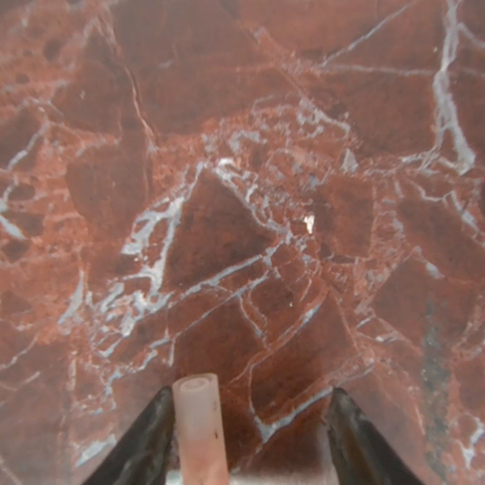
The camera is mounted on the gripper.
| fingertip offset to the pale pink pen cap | 2 cm to the left, 0 cm up, 0 cm forward |
